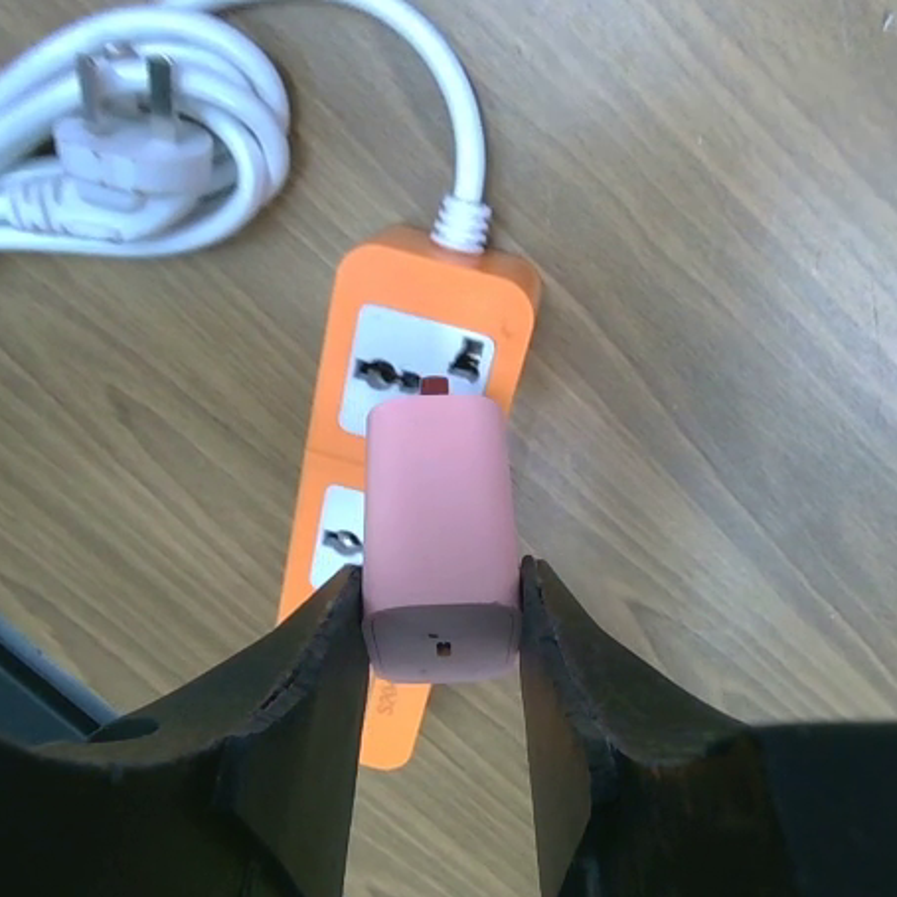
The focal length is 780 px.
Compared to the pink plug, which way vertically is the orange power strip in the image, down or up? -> Up.
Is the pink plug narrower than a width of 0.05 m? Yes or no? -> Yes.
